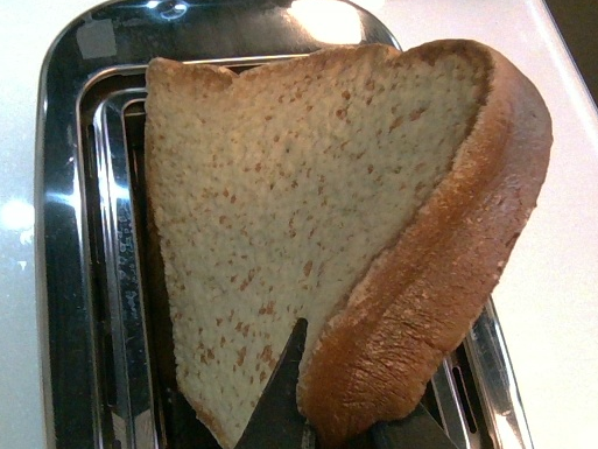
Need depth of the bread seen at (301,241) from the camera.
0.117 metres.
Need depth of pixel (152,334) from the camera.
0.154 metres.
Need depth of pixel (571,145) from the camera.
0.463 metres.
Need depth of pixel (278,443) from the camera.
0.065 metres.
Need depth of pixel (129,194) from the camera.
0.167 metres.
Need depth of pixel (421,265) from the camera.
0.068 metres.
